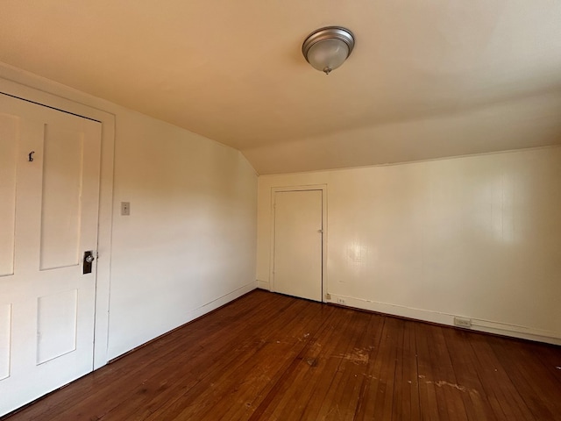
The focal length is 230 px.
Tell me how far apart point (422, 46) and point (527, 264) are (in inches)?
107

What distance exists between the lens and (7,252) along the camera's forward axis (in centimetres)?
154

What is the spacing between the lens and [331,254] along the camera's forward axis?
3.52m

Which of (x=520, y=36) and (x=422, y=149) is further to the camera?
(x=422, y=149)

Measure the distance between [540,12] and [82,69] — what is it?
2702 millimetres

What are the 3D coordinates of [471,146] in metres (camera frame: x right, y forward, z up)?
(2.21, 2.63, 0.74)

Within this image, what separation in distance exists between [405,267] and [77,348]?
140 inches

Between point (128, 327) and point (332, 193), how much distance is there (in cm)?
300

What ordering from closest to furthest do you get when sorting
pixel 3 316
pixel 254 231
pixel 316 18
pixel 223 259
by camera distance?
pixel 316 18 < pixel 3 316 < pixel 223 259 < pixel 254 231

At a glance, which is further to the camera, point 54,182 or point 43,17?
point 54,182

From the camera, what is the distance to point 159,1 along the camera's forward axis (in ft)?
3.45

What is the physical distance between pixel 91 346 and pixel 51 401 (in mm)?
374

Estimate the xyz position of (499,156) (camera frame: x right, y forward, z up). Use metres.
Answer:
(2.53, 2.63, 0.62)

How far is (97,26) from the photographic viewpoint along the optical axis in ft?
3.98

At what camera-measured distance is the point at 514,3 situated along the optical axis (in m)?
1.05

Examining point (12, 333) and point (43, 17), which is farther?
point (12, 333)

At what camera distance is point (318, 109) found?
2164mm

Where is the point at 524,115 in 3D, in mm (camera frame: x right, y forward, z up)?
(2309, 2148, 900)

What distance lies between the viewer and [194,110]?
2238 millimetres

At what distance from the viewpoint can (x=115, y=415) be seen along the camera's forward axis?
1.53 metres

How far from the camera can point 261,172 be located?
405 cm

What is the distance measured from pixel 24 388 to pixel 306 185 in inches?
139

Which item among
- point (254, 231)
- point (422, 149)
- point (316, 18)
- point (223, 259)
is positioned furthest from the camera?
point (254, 231)
